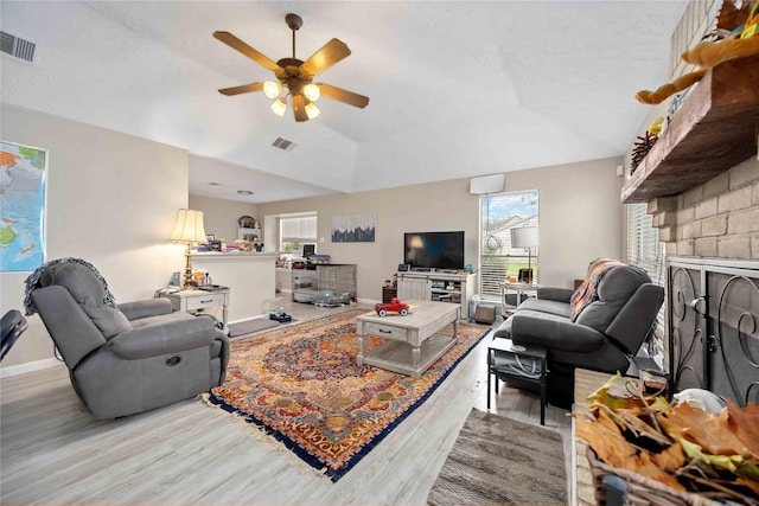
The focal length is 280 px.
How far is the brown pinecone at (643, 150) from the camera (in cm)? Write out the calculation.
Opposite edges: (657, 134), (629, 173)
Actual span ≈ 23.9 cm
Apparent span = √((657 − 629)² + (173 − 134)²) = 48 px
Depth = focal length × actual span / apparent span = 280 × 23.9 / 48 = 139.4 cm
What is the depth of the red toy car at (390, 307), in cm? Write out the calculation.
Opposite edges: (374, 309), (409, 307)
Actual span ≈ 35.8 cm
Apparent span = √((409 − 374)² + (309 − 307)²) = 35 px
Depth = focal length × actual span / apparent span = 280 × 35.8 / 35 = 286.4 cm
